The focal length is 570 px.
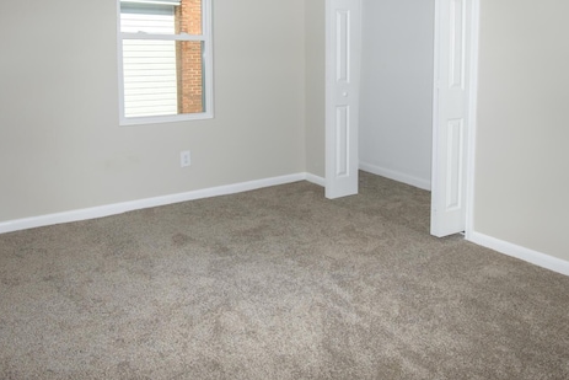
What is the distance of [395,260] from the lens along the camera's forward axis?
11.5 ft

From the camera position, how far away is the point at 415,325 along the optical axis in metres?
2.68

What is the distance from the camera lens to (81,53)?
417cm

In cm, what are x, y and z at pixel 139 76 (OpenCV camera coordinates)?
(-117, -91, 455)

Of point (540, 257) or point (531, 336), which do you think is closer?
point (531, 336)

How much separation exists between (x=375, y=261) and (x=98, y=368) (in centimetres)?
177

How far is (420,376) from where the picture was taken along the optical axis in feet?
7.39

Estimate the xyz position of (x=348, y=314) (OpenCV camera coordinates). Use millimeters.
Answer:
(314, 607, 2808)

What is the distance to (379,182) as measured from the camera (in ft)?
18.1

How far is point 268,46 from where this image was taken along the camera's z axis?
512 cm

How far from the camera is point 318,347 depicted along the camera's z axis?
2491 millimetres

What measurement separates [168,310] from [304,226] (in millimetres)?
1530

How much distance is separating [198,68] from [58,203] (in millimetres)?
1600

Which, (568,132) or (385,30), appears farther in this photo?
(385,30)

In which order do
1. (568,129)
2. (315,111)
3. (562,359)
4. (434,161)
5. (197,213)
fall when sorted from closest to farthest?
(562,359) → (568,129) → (434,161) → (197,213) → (315,111)

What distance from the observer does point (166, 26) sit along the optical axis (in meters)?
4.60

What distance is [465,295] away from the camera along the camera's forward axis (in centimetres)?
299

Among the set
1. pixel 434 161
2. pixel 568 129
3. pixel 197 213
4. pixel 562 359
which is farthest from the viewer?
pixel 197 213

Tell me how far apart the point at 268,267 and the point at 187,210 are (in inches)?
54.5

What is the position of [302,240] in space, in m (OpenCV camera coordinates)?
(0.13, 0.34, 3.88)

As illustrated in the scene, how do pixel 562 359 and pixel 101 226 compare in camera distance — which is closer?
pixel 562 359

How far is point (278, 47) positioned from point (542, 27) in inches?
99.6

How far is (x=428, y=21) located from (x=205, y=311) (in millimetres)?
3459
